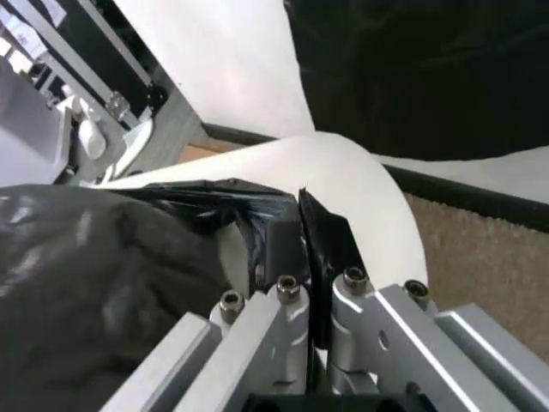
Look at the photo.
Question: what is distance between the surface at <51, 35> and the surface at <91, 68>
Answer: 0.141 metres

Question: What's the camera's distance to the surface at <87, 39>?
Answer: 1.103 metres

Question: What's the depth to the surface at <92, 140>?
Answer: 1.459 metres

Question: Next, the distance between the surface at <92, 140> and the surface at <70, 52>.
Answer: 0.450 metres

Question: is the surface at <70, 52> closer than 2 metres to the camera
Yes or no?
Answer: yes

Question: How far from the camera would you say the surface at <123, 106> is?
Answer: 1.254 metres

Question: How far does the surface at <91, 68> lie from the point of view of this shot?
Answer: 1.139 metres

